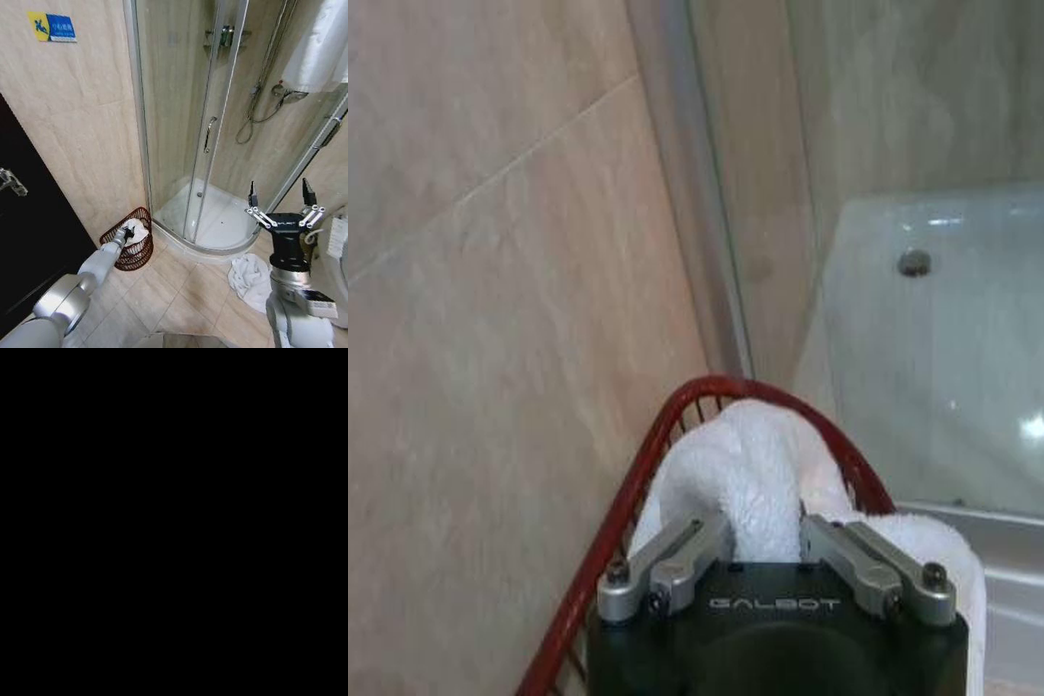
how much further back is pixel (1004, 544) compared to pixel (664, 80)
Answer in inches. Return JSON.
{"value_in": 4.6}
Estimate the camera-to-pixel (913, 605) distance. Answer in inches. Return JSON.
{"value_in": 4.6}
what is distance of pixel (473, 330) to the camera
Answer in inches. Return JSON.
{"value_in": 10.4}
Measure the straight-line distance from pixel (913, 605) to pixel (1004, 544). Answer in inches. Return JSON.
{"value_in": 19.6}
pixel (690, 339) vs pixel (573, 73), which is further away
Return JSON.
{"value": "pixel (690, 339)"}
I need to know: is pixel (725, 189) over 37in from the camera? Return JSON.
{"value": false}
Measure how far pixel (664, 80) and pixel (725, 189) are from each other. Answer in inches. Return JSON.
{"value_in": 3.6}
